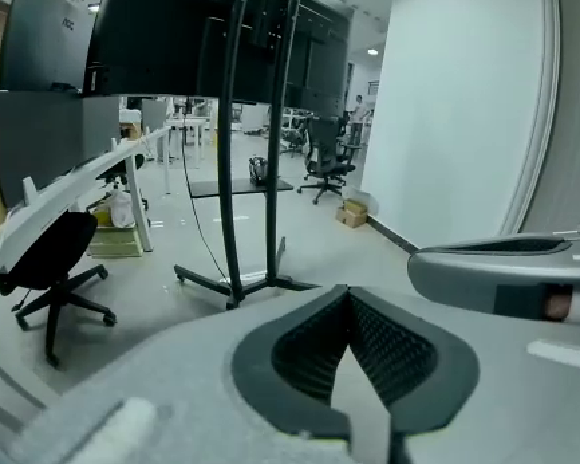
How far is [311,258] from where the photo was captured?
1477 mm

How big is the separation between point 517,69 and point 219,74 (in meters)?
1.52

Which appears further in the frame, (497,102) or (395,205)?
(395,205)

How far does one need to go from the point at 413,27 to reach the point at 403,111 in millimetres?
775

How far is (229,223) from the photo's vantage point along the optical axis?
836mm

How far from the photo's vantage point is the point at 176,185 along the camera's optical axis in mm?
2521

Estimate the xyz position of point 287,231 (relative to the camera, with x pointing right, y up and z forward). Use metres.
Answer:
(-0.024, 0.005, 1.792)

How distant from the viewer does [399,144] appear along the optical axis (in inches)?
54.15

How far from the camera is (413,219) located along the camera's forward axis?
1.41 m

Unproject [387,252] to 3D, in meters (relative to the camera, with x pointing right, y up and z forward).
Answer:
(0.778, -0.193, 1.526)

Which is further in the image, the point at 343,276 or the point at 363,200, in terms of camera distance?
the point at 363,200

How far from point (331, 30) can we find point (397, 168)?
1.17m

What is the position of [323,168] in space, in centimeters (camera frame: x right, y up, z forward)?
(35.3, 69.8, 212.7)

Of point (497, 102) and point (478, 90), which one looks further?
point (478, 90)

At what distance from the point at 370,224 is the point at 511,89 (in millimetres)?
1622

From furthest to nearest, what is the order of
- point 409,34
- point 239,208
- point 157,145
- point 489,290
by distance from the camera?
point 157,145 > point 239,208 > point 409,34 > point 489,290

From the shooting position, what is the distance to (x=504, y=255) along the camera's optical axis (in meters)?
0.06

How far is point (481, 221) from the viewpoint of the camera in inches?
34.94

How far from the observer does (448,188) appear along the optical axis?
106.5cm

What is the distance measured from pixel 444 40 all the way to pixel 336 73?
0.95m

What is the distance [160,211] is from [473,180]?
2.60 metres

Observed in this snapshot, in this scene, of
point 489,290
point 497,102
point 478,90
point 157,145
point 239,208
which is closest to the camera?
point 489,290

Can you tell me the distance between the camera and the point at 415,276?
0.10 metres
